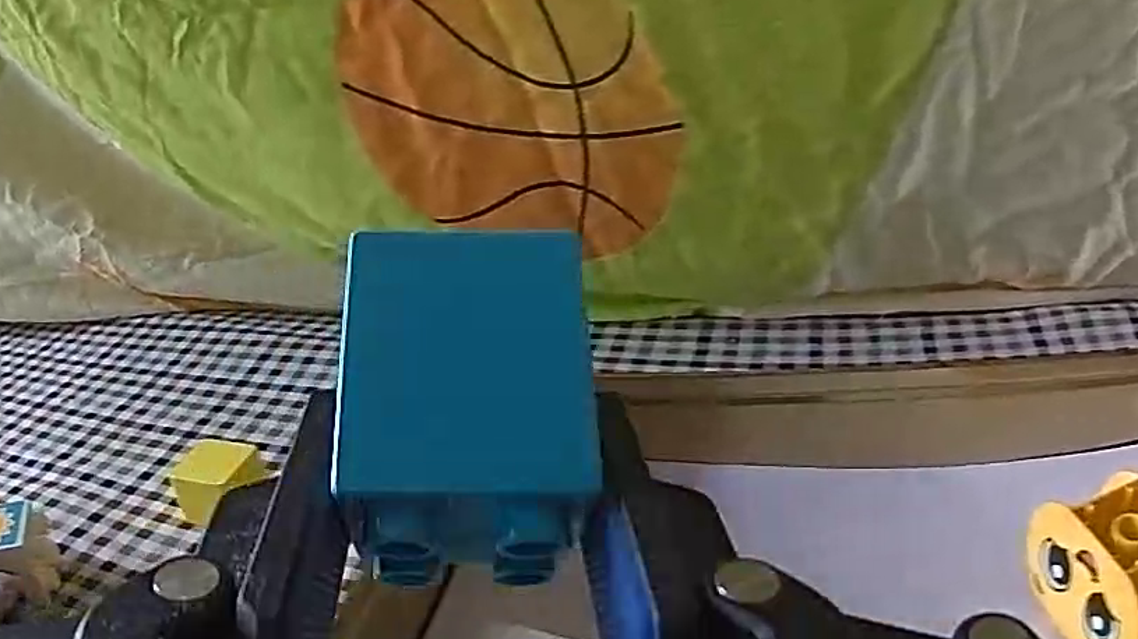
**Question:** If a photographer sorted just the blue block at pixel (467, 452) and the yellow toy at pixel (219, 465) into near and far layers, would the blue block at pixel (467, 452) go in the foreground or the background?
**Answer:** the foreground

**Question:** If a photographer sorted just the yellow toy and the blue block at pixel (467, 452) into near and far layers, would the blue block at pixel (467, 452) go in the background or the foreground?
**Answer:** the foreground

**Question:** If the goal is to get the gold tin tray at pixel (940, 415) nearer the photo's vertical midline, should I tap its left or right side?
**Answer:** right

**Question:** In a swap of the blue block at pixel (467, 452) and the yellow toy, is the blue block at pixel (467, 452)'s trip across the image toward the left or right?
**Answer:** left

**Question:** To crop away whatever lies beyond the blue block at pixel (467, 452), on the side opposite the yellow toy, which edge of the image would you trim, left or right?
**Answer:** right

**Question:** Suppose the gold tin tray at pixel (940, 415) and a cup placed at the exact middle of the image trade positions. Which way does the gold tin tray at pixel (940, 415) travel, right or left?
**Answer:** left

